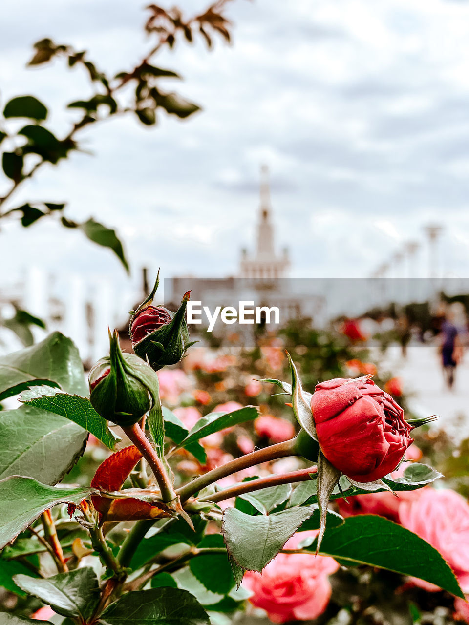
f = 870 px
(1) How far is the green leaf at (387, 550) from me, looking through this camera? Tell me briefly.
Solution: About 39.4 cm from the camera.
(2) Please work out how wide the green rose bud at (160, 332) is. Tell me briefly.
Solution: 2.3 cm wide.
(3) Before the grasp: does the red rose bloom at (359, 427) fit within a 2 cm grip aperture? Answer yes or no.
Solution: No
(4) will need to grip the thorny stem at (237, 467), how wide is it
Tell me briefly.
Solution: Something like 0.5 cm.
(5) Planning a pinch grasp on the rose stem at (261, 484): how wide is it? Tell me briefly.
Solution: That'd be about 0.4 cm.
